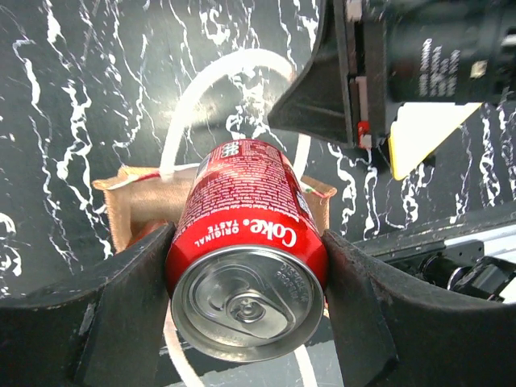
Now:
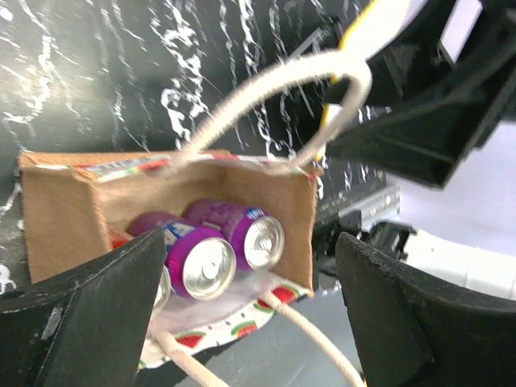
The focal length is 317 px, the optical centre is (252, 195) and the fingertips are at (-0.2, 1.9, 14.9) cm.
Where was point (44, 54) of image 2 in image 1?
[139, 99]
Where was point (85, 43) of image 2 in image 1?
[166, 87]
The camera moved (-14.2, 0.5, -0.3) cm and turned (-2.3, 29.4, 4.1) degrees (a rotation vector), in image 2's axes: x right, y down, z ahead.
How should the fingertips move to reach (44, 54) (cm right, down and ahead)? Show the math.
Same point in image 1: (139, 99)
Lens distortion: small
With the camera's turn undone = (139, 99) rotated by (2.3, -29.4, -4.1) degrees = (-130, 58)
Parallax in x = -130 − 44 = -174 px
Pixels from centre = -130 − 252 = -382 px
Depth = (focal length × move right − pixels from centre × move ahead) ÷ parallax = (317 × (-14.2) − (-382) × (-0.3)) ÷ (-174) = (-4501.4 − 114.6) ÷ (-174) = -4616 ÷ (-174) = 26.5 cm
Right of the camera ≈ -17.6 cm
Down from the camera ≈ -12.0 cm
Offset = (right, down, depth) − fingertips = (-17.6, -12.0, 26.5) − (-0.2, 1.9, 14.9) = (-17.4, -13.9, 11.6) cm
Between the fingers? no
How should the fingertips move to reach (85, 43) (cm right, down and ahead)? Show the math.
Same point in image 1: (166, 87)
Lens distortion: small
With the camera's turn undone = (166, 87) rotated by (2.3, -29.4, -4.1) degrees = (-78, 46)
Parallax in x = -78 − 85 = -163 px
Pixels from centre = -78 − 252 = -330 px
Depth = (focal length × move right − pixels from centre × move ahead) ÷ parallax = (317 × (-14.2) − (-330) × (-0.3)) ÷ (-163) = (-4501.4 − 99) ÷ (-163) = -4600.4 ÷ (-163) = 28.2 cm
Right of the camera ≈ -15.1 cm
Down from the camera ≈ -13.8 cm
Offset = (right, down, depth) − fingertips = (-15.1, -13.8, 28.2) − (-0.2, 1.9, 14.9) = (-14.9, -15.7, 13.3) cm
Between the fingers? no
